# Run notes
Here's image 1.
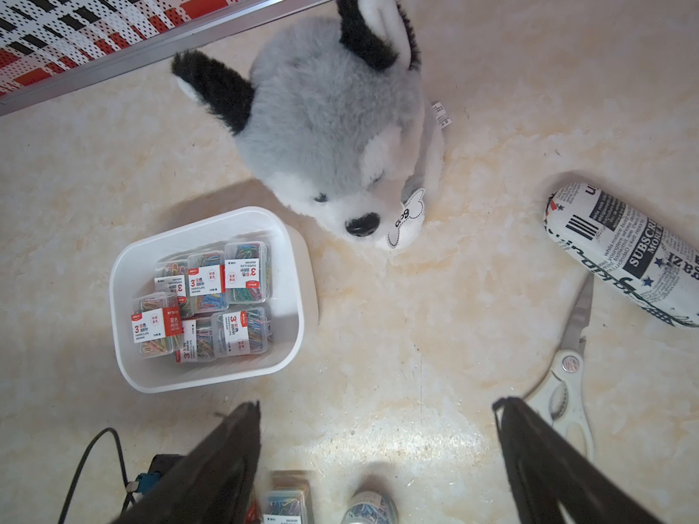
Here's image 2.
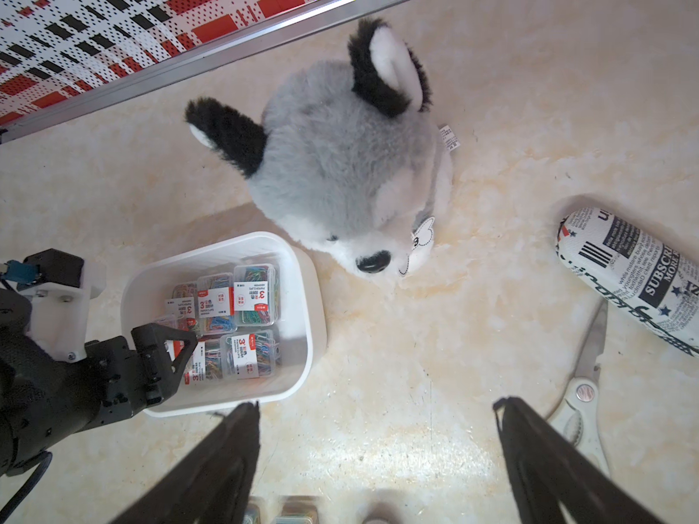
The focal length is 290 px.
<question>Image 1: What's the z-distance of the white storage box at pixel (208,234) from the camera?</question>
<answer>14.8 inches.</answer>
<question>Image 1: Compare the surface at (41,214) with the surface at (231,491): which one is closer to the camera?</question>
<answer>The surface at (231,491).</answer>
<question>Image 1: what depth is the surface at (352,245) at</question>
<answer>14.1 inches.</answer>
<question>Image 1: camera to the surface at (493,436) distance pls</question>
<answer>11.8 inches.</answer>
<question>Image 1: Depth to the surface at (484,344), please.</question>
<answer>12.0 inches.</answer>
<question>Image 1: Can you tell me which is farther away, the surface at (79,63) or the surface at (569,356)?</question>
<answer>The surface at (79,63).</answer>
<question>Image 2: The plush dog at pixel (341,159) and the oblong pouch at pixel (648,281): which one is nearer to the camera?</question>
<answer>The plush dog.</answer>
